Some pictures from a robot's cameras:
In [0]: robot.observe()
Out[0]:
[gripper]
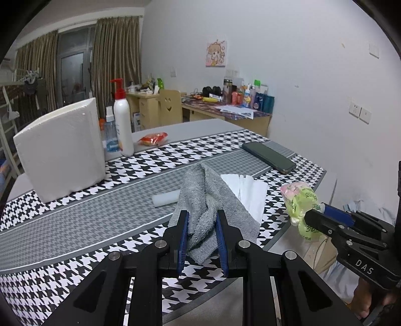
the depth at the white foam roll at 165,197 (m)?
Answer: 0.24 m
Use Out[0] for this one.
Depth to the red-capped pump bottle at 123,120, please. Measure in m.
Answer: 0.31 m
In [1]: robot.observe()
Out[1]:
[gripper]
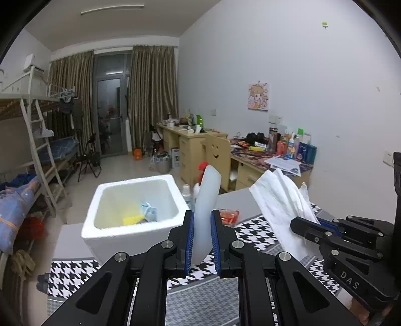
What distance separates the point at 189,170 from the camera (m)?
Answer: 2.00 m
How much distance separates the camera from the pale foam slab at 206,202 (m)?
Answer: 0.13 m
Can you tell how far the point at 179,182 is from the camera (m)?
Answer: 2.28 m
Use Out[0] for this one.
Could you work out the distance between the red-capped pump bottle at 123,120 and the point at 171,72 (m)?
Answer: 2.22 m
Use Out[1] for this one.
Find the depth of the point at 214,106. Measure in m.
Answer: 2.17 m
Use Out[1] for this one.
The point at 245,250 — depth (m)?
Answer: 0.07 m
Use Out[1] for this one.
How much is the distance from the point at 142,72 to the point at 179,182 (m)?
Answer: 2.76 m
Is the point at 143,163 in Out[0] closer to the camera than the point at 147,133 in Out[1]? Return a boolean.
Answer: True
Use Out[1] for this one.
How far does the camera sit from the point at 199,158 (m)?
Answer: 1.93 m
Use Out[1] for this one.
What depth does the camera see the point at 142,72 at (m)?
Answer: 2.81 m
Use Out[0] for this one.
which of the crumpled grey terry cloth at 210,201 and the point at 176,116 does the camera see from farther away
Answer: The point at 176,116
